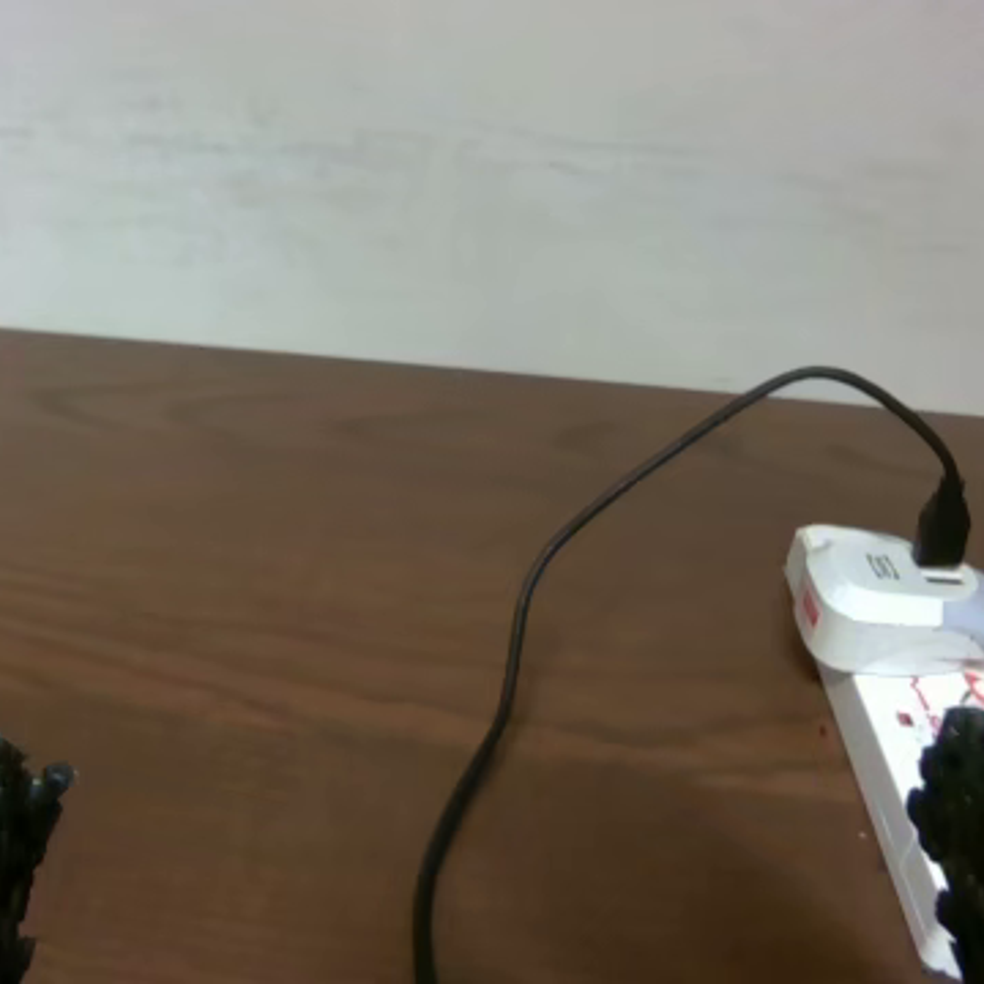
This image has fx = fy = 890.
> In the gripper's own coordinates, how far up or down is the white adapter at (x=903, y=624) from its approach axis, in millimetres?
down: 103
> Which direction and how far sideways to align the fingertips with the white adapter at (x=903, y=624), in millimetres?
right: 158
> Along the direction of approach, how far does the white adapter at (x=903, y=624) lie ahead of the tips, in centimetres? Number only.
19.5
